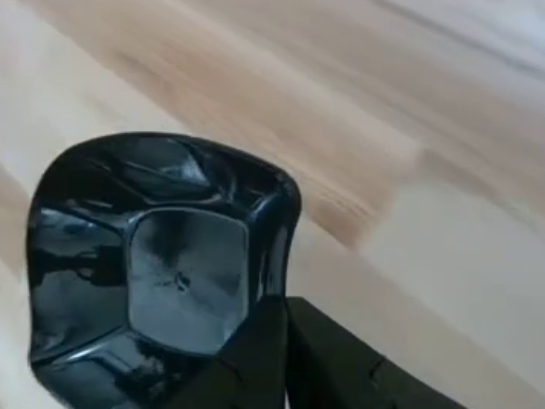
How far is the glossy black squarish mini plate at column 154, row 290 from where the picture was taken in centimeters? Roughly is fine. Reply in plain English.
About 13 centimetres.
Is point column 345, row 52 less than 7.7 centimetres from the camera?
No.
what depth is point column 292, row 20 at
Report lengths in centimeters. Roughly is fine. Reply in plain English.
That's 20 centimetres.
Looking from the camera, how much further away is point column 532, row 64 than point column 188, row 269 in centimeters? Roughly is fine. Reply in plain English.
4 centimetres, approximately.
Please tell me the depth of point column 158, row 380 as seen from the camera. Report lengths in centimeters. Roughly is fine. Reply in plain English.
Somewhere near 13 centimetres.
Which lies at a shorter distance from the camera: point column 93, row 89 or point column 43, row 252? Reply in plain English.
Point column 43, row 252, I think.
